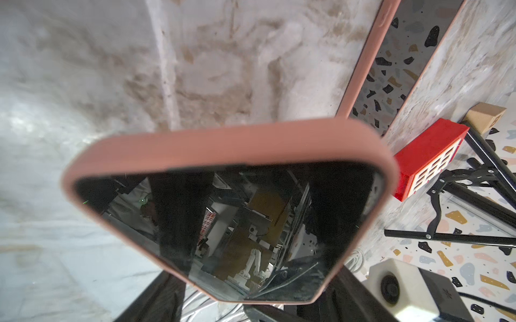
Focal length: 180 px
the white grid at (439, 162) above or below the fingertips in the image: above
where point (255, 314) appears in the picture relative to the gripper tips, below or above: below
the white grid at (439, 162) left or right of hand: right
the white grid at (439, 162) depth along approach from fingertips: 157 millimeters
